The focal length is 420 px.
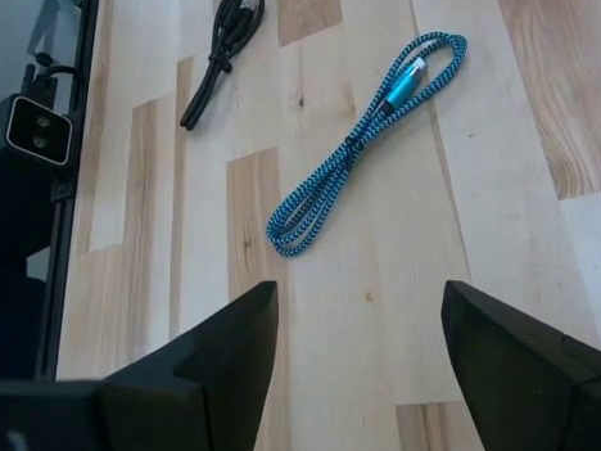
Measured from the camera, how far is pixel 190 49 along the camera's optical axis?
321 millimetres

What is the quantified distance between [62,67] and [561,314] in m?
0.414

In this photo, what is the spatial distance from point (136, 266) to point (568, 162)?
10.18 inches

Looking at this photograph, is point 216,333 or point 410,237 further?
point 410,237

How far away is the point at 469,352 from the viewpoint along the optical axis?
0.085m

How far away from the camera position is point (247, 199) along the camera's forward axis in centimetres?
25.7

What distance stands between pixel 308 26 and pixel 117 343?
0.795 ft

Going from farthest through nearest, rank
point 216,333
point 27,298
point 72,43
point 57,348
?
1. point 27,298
2. point 72,43
3. point 57,348
4. point 216,333

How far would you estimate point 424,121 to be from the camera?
22.0 centimetres

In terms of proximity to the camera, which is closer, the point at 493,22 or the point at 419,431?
the point at 419,431

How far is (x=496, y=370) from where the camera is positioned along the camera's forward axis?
7.5cm

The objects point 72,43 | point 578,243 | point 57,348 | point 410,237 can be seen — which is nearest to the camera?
point 578,243

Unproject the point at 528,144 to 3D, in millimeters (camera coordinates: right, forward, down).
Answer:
(109, 193, -39)

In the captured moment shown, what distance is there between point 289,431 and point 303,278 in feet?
0.252

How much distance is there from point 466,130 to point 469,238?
0.187 ft

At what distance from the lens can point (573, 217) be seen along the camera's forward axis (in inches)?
6.92

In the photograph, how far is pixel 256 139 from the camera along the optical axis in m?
0.268

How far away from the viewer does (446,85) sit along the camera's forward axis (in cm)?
22.0

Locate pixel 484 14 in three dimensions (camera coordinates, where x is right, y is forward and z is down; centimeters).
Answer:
(10.1, 22.2, -11.5)

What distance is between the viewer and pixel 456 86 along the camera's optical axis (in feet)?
0.713

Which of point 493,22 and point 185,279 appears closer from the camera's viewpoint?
point 493,22

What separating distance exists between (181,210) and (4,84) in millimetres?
2087

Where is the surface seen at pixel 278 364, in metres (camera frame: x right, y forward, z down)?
(-0.012, 0.217, 0.073)
